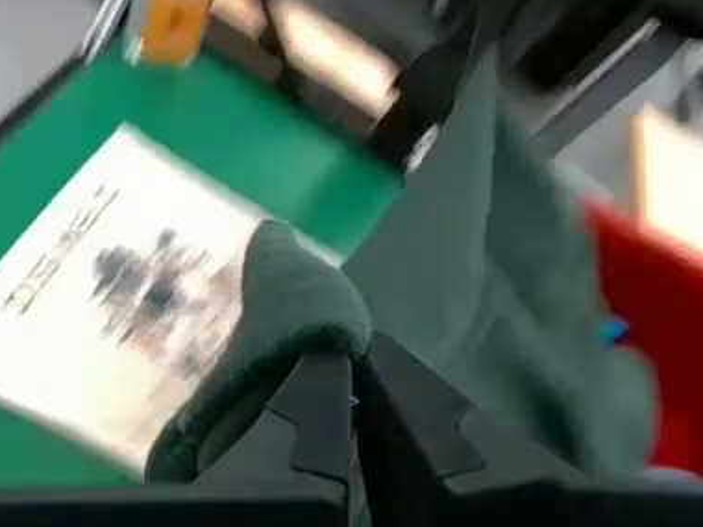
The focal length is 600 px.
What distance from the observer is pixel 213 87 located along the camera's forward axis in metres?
0.741

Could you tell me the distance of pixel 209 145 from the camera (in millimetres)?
692

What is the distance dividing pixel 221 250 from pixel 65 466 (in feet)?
0.849

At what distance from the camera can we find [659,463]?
732 mm

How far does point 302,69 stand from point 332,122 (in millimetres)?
81

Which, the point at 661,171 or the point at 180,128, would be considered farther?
the point at 661,171

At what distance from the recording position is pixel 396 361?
91 millimetres

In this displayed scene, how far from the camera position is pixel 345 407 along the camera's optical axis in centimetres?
7.5

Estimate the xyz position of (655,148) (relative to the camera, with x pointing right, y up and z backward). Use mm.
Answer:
(520, 198, -1091)

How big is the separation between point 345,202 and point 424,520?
0.685 metres

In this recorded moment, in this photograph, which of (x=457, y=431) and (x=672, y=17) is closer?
(x=457, y=431)

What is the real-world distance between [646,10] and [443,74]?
430 millimetres

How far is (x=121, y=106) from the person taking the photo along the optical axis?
2.175 feet

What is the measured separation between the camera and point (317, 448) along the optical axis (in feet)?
0.209

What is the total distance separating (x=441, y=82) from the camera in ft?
2.380

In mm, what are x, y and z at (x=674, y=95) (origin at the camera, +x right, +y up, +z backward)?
(1588, 836, -3145)

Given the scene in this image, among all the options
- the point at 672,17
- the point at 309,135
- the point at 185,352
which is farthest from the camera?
the point at 309,135

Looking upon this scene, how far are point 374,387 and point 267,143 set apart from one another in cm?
67.9

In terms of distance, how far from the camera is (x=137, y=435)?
498 mm

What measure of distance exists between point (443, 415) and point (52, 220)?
1.892 feet

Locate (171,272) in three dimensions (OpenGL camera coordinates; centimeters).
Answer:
(-18.4, -0.9, -58.9)

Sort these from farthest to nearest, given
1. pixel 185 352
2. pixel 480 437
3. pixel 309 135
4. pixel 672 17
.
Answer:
pixel 309 135, pixel 185 352, pixel 672 17, pixel 480 437
